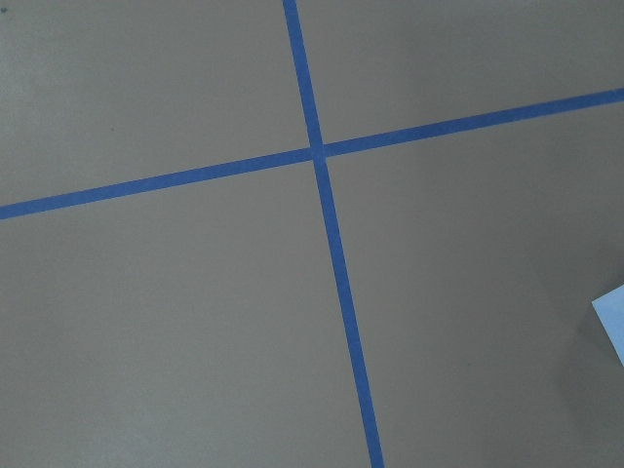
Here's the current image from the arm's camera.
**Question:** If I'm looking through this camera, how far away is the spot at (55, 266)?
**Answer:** 13.8 inches.

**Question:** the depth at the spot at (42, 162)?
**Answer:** 13.8 inches.

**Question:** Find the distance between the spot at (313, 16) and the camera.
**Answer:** 13.7 inches.

